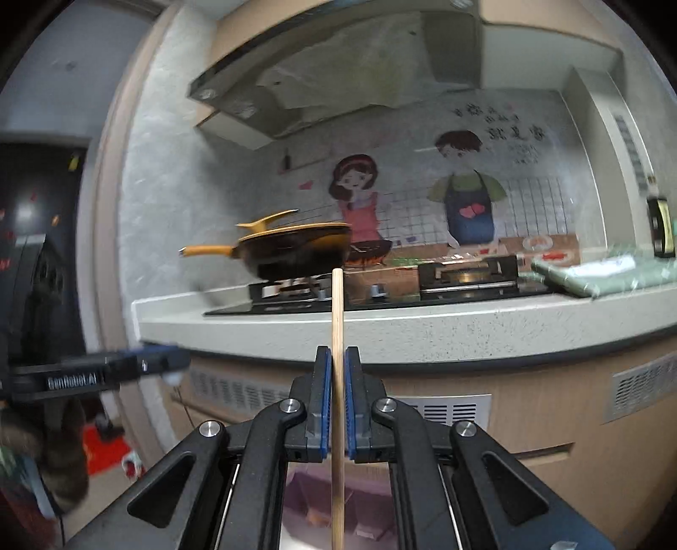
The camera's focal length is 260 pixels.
Q1. how far is the point at (361, 159) from the point at (295, 207) in real life
(in cm)
A1. Approximately 32.5cm.

Q2. how far is the point at (387, 373) from the point at (554, 287) in real life
(in cm)
A2. Approximately 26.6cm.

Q3. how far is the point at (275, 190) from the point at (271, 319) in real life
(in cm)
A3. Approximately 83.2cm.

Q4. Tell me which of the point at (387, 373) and the point at (361, 159) sits nearer to the lens.
A4. That would be the point at (387, 373).

Q5. Does the point at (271, 319) appear closer to the camera than the point at (275, 190) in this picture?
A5. yes

Q6. Tell me if the point at (554, 287) is beyond 70cm from the camera.
A6. no

